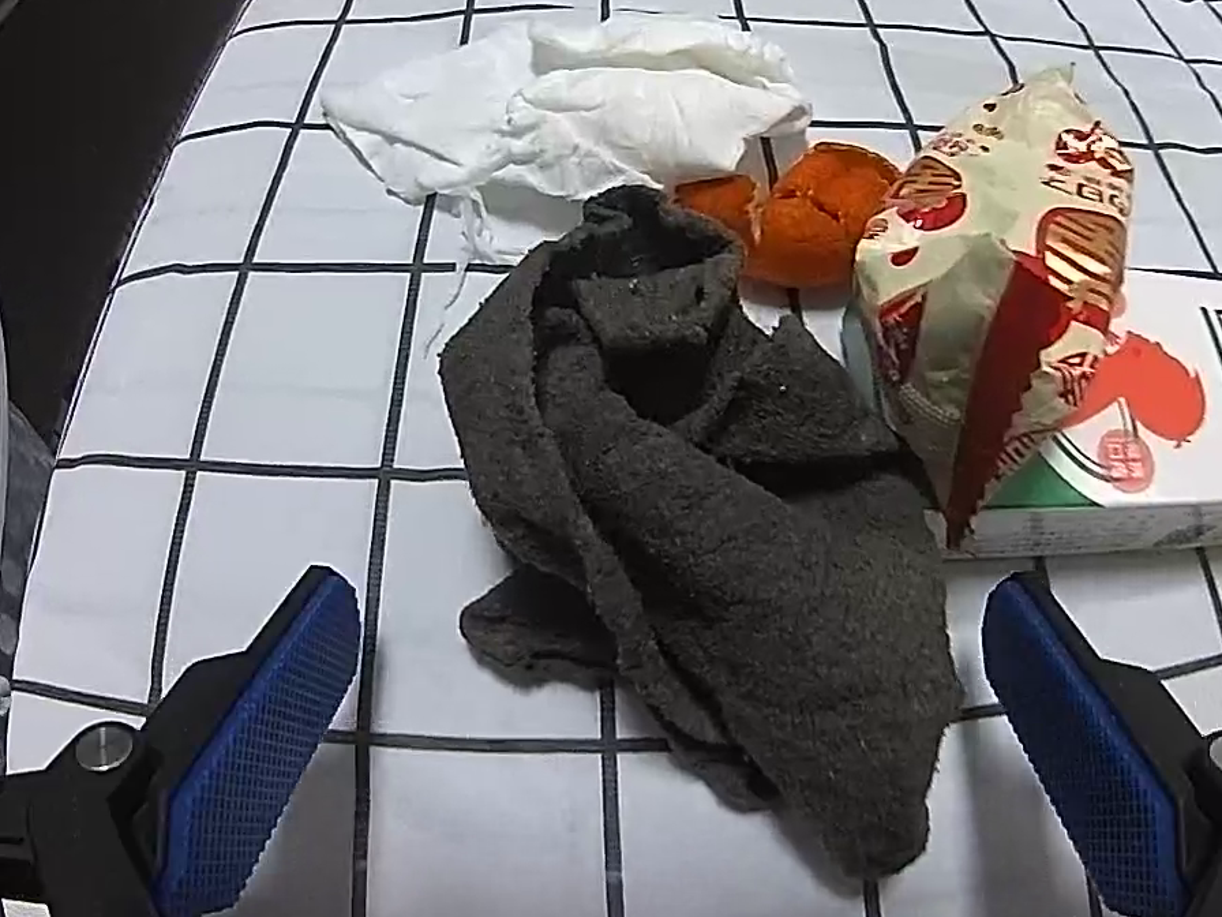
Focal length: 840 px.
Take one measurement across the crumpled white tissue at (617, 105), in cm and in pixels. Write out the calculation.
Real span: about 9.8 cm
Edges: (381, 185), (781, 51)
Span in the image = sqrt((781 - 381)^2 + (185 - 51)^2) = 422 px
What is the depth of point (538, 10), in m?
0.222
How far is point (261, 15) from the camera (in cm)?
22.1
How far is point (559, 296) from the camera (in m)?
0.109
